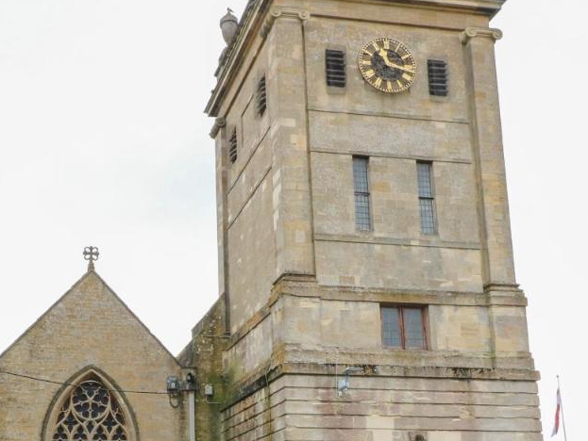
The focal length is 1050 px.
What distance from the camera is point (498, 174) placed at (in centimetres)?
2573

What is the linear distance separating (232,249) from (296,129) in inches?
212

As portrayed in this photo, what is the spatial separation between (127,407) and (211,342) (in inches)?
113

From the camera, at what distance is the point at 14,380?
1018 inches

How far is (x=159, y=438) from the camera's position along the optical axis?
86.5ft

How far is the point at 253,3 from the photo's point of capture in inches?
1057

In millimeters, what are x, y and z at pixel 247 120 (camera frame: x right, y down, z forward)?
(-1239, -2683, 28071)

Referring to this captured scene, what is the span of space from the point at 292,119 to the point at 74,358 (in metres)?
8.42

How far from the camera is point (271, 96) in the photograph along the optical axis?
25.4 meters

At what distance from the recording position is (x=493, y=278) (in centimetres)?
2462

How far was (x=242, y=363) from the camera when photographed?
1029 inches

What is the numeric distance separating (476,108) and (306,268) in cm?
620

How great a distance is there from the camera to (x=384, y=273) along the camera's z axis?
79.4 ft

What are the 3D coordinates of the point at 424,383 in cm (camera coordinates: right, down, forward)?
(284, 357, 2320)

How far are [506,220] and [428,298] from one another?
286cm

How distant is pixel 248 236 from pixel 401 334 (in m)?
5.23

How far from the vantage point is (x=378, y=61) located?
26.0m

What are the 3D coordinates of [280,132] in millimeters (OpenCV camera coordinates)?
(-313, -2048, 24475)
